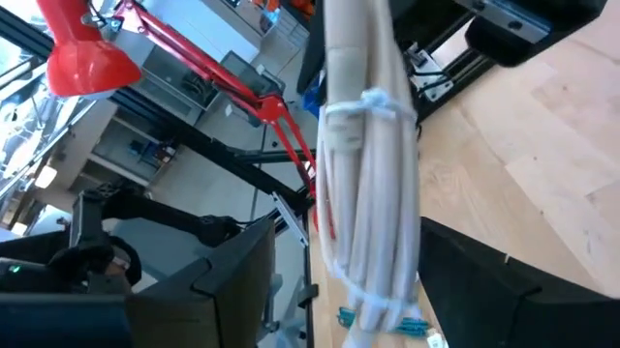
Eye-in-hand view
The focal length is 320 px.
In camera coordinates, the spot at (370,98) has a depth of 0.093 m.
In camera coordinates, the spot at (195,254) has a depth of 1.559 m.
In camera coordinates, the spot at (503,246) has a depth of 0.408 m.
